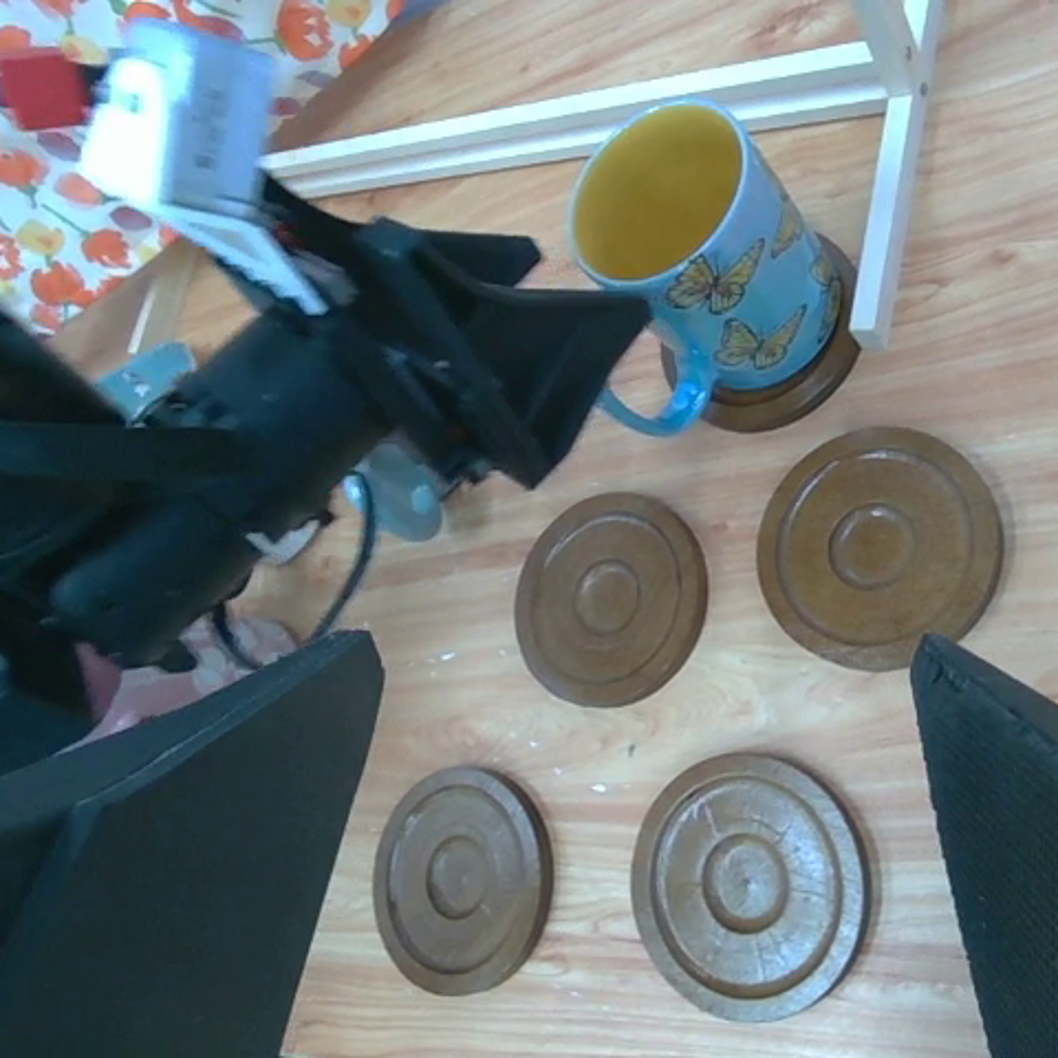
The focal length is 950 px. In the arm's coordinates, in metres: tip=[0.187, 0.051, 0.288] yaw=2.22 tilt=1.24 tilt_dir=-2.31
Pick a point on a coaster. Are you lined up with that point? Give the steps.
Coaster: pixel (748, 876)
Going straight down, the gripper lands at: (984, 769)
Gap right in the image ≈ -0.103 m
Gap up in the image ≈ -0.042 m
Image right, in the arm's axes = (cos(yaw), sin(yaw)) = (cos(2.22), sin(2.22)) = (-0.605, 0.797)
Image up, in the arm's axes = (-sin(yaw), cos(yaw)) = (-0.797, -0.605)
Move = gap right * image right + gap up * image up = -0.103 * (-0.605, 0.797) + (-0.042) * (-0.797, -0.605) = (0.096, -0.057) m
Goal = tip + move = (0.187, 0.051) + (0.096, -0.057) = (0.283, -0.006) m
Length of the move = sqrt(0.096^2 + (-0.057)^2) = 0.112 m
Lined up (within 0.02 m)? 0.112 >= 0.02, so no
